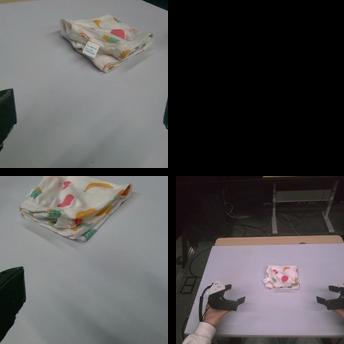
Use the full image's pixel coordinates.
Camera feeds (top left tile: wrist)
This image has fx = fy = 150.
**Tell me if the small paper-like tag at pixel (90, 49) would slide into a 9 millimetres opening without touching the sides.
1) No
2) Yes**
1

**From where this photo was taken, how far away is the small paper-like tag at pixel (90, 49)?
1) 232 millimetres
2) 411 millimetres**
1

